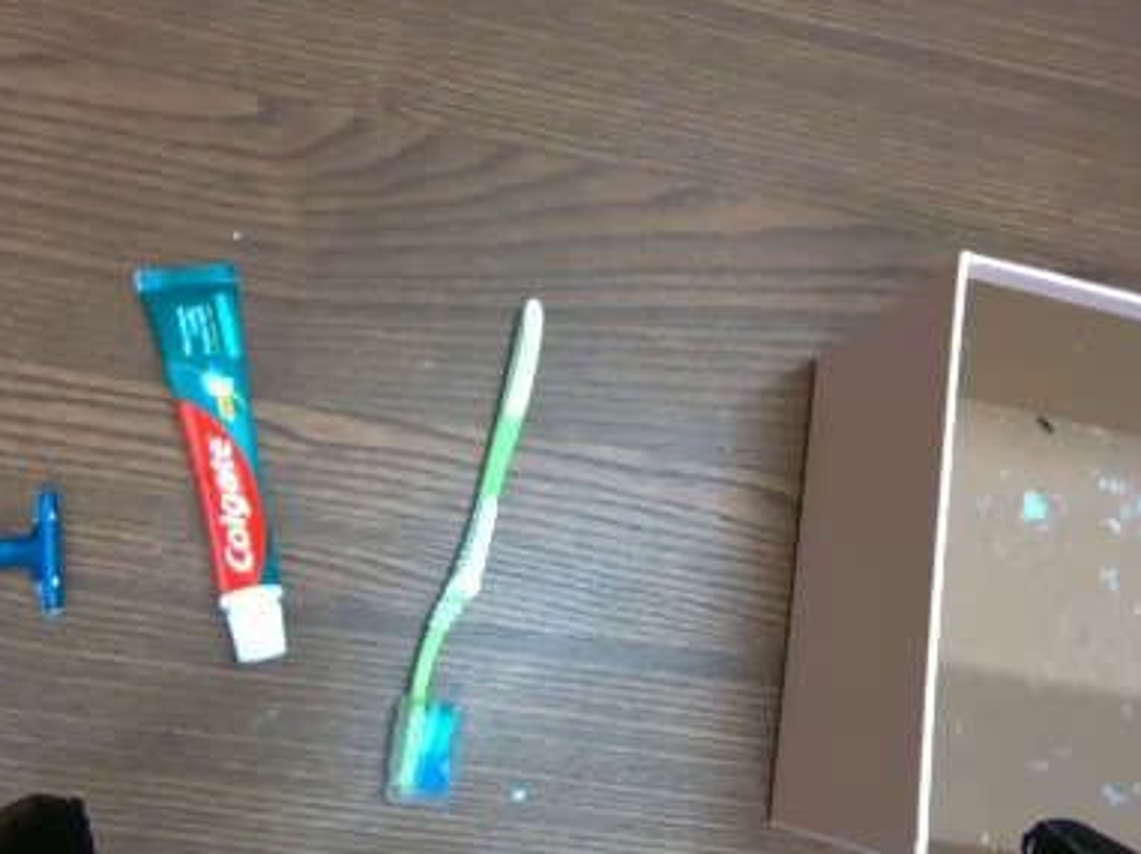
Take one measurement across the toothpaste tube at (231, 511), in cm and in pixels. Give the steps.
True span ≈ 14.5 cm
Endpoints: (183, 268), (262, 662)
Apparent span = √((262 − 183)² + (662 − 268)²) = 402 px
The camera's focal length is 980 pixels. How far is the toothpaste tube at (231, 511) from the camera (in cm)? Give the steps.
Distance from the camera = focal length × true span / apparent span = 980 × 14.5 / 402 = 35.3 cm
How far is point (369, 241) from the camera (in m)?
0.375
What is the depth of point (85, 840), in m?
0.094
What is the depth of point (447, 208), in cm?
38.3
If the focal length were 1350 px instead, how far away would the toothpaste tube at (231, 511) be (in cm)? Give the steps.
Distance from the camera = focal length × true span / apparent span = 1350 × 14.5 / 402 = 48.7 cm
